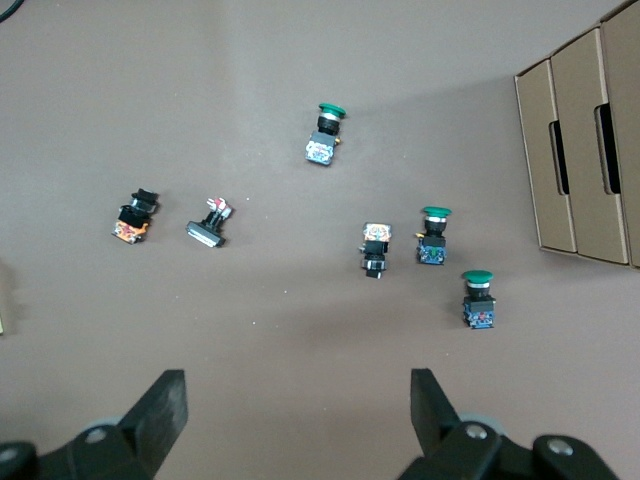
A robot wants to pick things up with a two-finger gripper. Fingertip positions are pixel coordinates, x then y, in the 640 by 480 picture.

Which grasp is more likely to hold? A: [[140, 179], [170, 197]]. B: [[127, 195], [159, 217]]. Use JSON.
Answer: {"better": "B", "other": "slips"}

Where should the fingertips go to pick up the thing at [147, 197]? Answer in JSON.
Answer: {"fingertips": [[117, 203], [162, 226]]}

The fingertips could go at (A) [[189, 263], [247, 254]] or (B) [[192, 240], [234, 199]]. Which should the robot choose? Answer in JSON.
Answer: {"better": "B", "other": "misses"}

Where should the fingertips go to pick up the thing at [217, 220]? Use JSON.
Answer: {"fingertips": [[182, 234], [240, 221]]}

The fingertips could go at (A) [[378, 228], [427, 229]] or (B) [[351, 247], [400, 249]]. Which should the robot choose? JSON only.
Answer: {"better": "B", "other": "finger_hits_object"}

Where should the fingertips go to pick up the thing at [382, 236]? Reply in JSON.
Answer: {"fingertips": [[355, 250], [395, 251]]}

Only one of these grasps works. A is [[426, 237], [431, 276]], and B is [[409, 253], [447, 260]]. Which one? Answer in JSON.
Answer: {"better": "B", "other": "finger_hits_object"}

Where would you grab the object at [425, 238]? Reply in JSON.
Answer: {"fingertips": [[412, 232], [449, 236]]}

